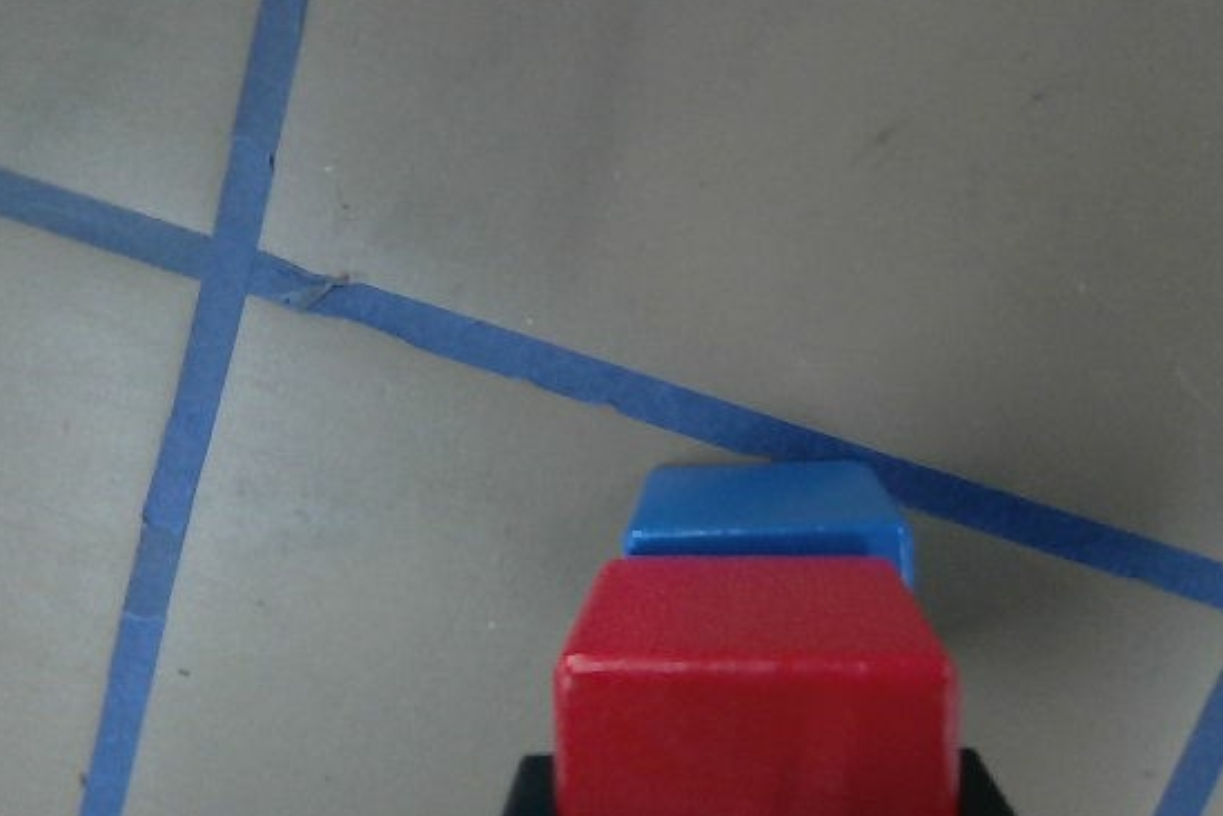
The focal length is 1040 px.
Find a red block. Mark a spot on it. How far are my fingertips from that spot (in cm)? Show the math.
Where the fingertips would meet: pixel (744, 808), depth ≈ 16.0 cm
Red block: pixel (756, 707), depth ≈ 13.0 cm
Forward = object depth − fingertip depth = 13.0 − 16.0 = -3.0 cm
Right of the fingertips ≈ -0.1 cm
Down from the fingertips ≈ -2.3 cm
Straight-line distance = √(forward² + right² + down²) = √((-3.0)² + (-0.1)² + (-2.3)²) = 3.8 cm
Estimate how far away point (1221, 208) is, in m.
0.210
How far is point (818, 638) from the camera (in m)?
0.135
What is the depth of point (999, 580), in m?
0.227
